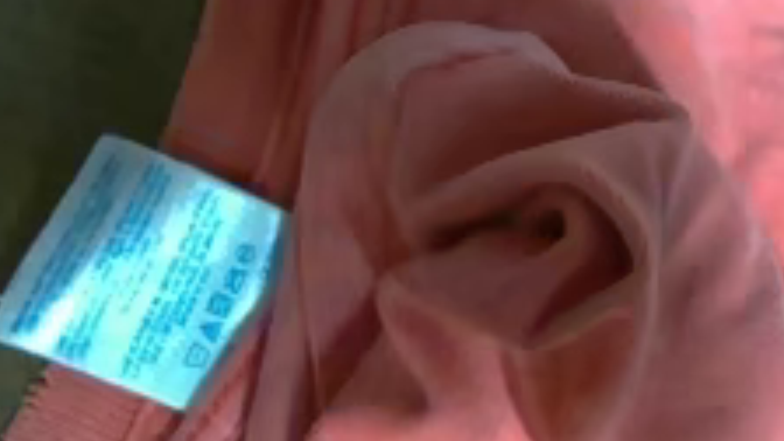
> How wide is the white label from the gripper's point of view? Use mm.
29
